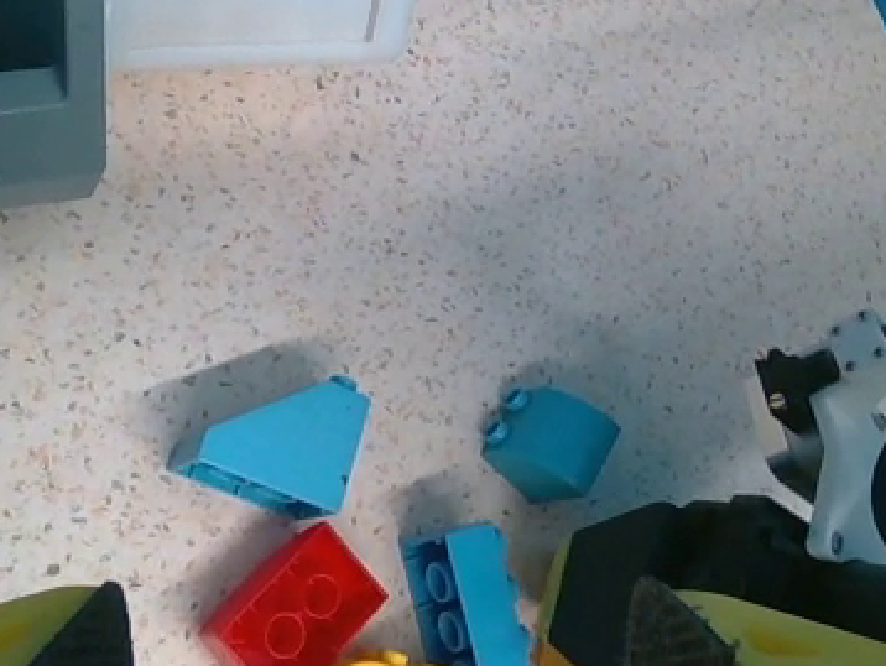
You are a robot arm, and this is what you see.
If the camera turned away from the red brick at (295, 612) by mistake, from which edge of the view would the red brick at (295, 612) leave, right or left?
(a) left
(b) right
(a)
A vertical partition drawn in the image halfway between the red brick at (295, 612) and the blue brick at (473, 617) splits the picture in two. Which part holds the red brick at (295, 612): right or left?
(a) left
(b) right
(a)
